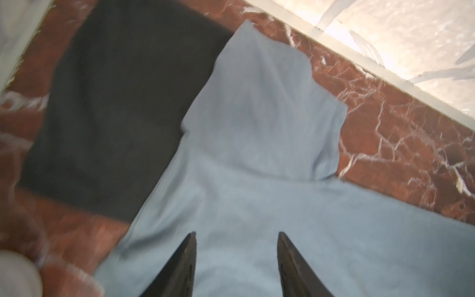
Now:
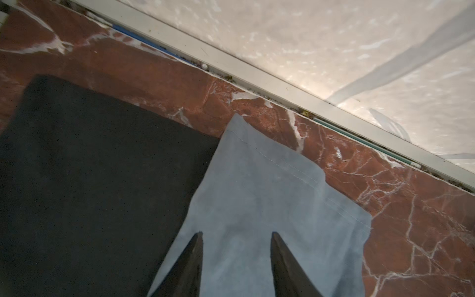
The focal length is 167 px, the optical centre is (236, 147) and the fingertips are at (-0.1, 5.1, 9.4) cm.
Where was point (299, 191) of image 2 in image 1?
[292, 72]
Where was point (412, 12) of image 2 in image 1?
out of view
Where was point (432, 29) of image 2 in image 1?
out of view
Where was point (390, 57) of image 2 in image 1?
out of view
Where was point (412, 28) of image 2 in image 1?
out of view
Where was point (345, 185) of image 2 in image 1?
[328, 84]
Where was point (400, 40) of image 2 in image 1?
out of view
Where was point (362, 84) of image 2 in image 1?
[341, 2]
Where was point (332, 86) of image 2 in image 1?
[319, 8]
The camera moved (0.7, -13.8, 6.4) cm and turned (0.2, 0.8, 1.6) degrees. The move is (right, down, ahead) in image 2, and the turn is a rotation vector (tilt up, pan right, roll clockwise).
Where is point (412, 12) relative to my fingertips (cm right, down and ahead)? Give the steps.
Same point in image 1: out of view, so can't triangulate
Depth ≈ 11.0 cm
Right of the camera ≈ 11.6 cm
Down from the camera ≈ -8.4 cm
Offset = (right, down, depth) - fingertips = (11.6, -8.4, 11.0) - (-0.1, 5.1, 9.4) = (11.7, -13.5, 1.6) cm
Between the fingers? no
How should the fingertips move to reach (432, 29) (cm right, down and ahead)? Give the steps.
Same point in image 1: out of view, so can't triangulate
Depth ≈ 11.5 cm
Right of the camera ≈ 13.5 cm
Down from the camera ≈ -7.7 cm
Offset = (right, down, depth) - fingertips = (13.5, -7.7, 11.5) - (-0.1, 5.1, 9.4) = (13.6, -12.8, 2.1) cm
Between the fingers? no
